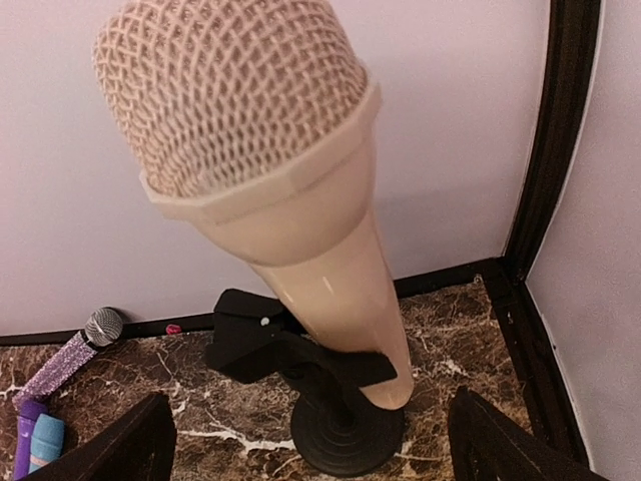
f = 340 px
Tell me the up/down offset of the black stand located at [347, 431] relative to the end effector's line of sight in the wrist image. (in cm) Moving 19.3 cm down aligns it.
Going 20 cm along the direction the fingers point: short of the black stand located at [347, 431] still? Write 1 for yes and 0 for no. 0
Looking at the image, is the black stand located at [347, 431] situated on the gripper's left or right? Right for the black stand located at [347, 431].
